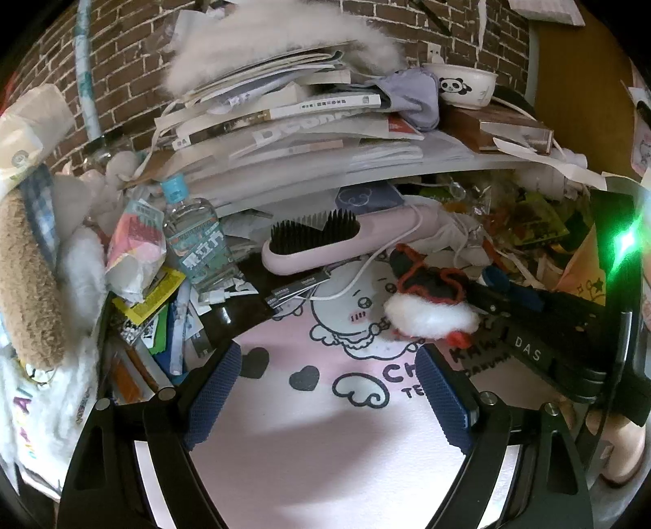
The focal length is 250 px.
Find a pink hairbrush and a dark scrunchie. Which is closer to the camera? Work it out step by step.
Pink hairbrush: pixel (325, 243), depth ≈ 22.5 cm
Dark scrunchie: pixel (431, 280), depth ≈ 16.5 cm
Comparison: 16.5 < 22.5
Closer to the camera: dark scrunchie
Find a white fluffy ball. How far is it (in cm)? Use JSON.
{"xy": [427, 318], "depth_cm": 15.8}
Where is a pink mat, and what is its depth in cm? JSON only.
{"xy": [325, 447], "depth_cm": 13.6}
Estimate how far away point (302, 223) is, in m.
0.218
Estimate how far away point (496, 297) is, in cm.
14.8
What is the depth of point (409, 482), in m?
0.114
